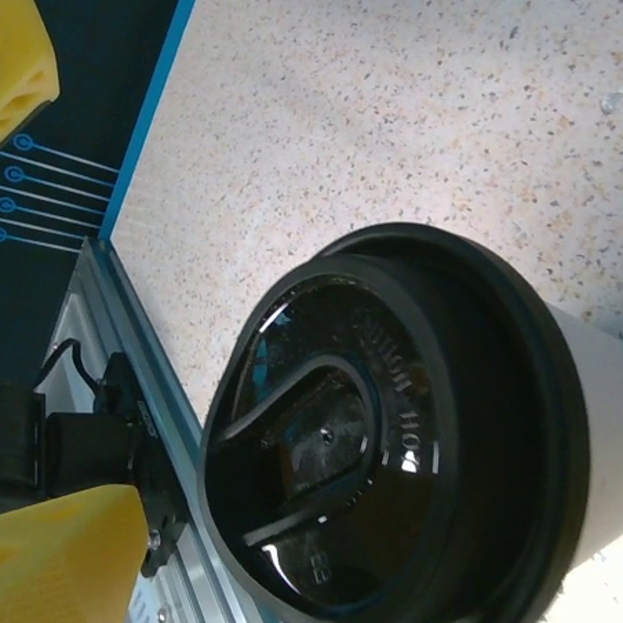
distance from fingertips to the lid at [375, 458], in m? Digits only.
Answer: 0.009
